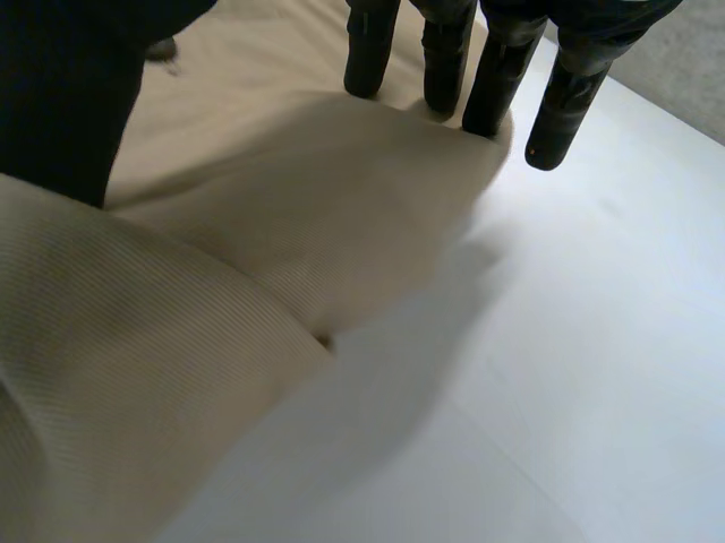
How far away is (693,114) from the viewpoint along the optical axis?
1.641 ft

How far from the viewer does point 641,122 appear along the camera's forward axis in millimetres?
451

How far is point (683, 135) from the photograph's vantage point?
45.7 cm

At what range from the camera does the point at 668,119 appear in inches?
18.68

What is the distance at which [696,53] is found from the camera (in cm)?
48.1

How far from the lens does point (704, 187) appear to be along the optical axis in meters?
0.392

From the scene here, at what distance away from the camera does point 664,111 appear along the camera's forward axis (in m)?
0.488

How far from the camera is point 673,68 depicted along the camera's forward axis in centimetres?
49.8

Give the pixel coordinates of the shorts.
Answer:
(284, 226)
